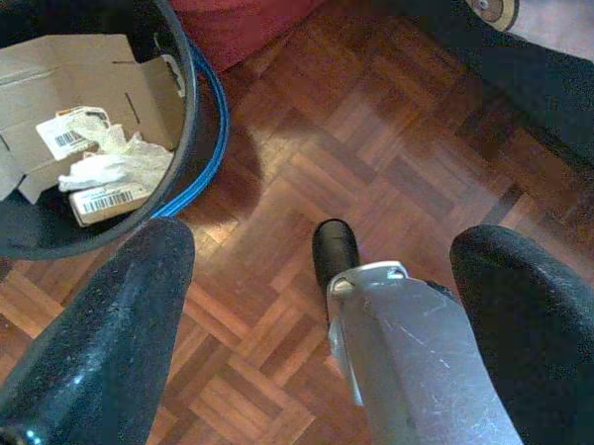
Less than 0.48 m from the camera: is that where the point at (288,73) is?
no
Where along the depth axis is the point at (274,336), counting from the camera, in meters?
0.643 m
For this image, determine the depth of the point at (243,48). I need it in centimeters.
57.7 cm
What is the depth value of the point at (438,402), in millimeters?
131 mm
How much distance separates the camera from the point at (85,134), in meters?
0.479 m
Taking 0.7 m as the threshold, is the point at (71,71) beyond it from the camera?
no
